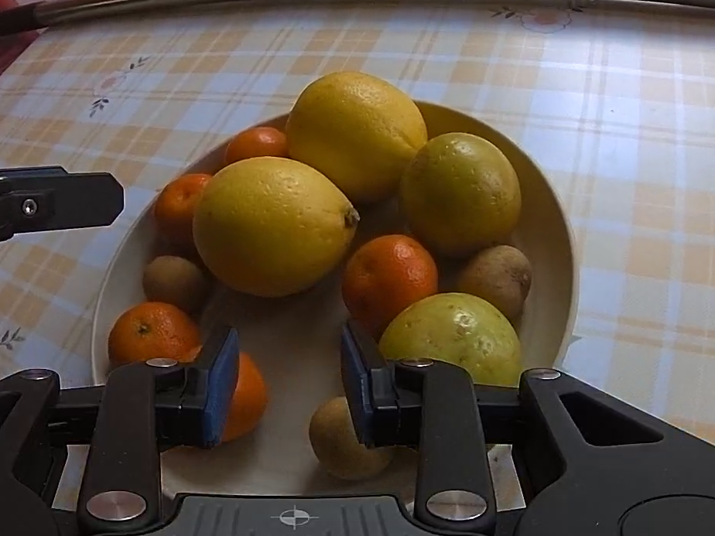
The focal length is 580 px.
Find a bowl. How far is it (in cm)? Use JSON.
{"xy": [290, 336], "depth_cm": 22.8}
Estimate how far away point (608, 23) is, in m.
0.290
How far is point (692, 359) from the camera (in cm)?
16.3
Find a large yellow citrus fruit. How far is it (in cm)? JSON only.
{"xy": [273, 223], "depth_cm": 20.7}
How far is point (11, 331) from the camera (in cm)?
29.1
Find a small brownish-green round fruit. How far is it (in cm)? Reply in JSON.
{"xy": [333, 440], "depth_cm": 15.0}
